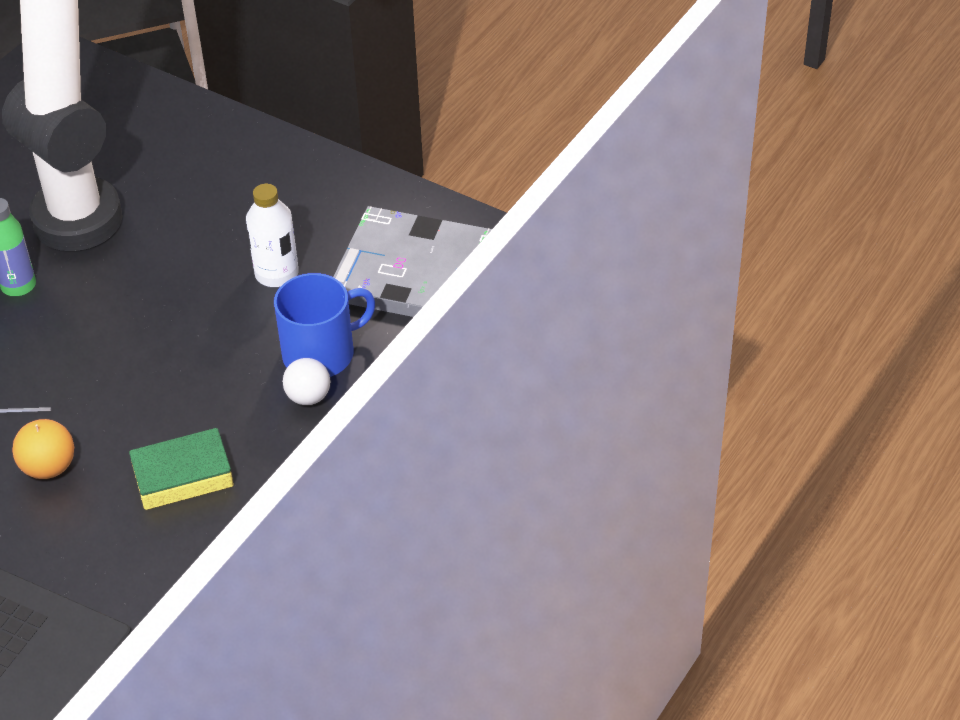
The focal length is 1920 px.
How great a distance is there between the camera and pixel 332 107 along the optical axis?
347.3cm

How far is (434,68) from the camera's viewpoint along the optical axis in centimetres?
398.9

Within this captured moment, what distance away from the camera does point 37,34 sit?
2300mm

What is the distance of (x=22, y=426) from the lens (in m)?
2.30

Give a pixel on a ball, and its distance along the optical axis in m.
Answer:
(306, 381), 2.275 m

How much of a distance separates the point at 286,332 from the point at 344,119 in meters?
1.25

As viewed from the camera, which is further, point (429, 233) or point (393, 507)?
point (429, 233)

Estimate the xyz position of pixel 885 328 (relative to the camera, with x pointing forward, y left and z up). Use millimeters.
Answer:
(3456, -729, 57)

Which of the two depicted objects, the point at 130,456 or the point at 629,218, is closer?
the point at 629,218

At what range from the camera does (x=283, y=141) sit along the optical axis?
104.11 inches

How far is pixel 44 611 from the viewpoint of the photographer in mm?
2105

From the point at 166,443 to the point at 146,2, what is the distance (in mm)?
1139

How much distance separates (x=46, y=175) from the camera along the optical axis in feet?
8.02

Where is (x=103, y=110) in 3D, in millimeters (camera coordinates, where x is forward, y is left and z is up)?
(2699, 529, 350)

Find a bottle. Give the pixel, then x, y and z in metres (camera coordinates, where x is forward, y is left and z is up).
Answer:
[271, 238], at (2.391, 0.259, 0.151)

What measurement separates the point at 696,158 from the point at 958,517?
131.0cm

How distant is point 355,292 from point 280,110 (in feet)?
4.31

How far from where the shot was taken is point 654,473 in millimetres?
2400
